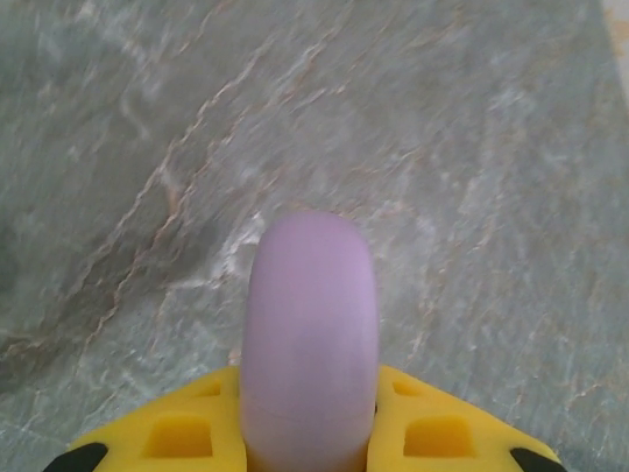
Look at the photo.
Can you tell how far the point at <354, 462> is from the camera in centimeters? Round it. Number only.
6
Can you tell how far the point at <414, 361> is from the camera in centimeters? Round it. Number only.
19
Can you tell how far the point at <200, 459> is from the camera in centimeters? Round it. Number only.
6
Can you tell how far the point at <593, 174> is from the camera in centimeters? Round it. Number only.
31
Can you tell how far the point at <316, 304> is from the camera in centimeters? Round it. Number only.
6
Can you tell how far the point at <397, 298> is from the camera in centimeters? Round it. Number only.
18
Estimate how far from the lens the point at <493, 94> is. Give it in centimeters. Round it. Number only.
23
